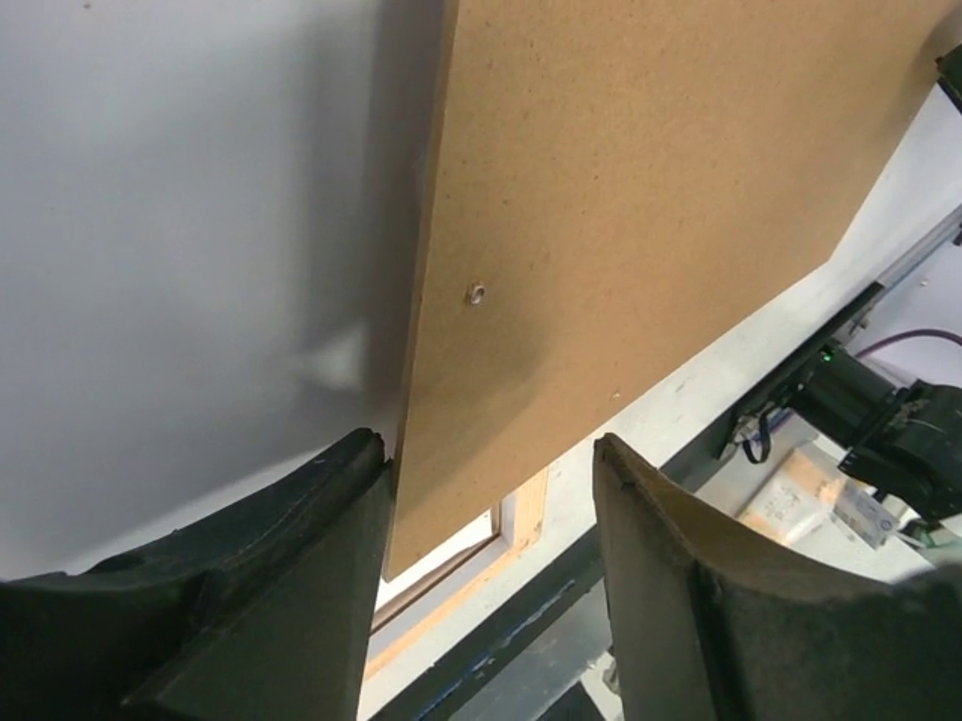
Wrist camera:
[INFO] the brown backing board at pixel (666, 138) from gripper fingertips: 3.2 in.
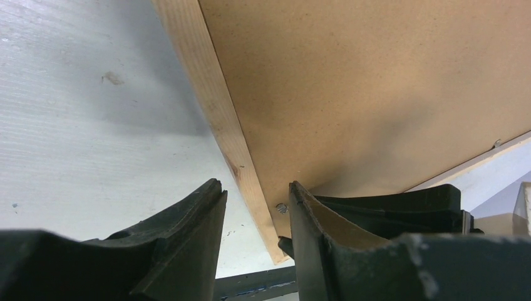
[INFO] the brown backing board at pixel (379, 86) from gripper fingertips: 4.6 in.
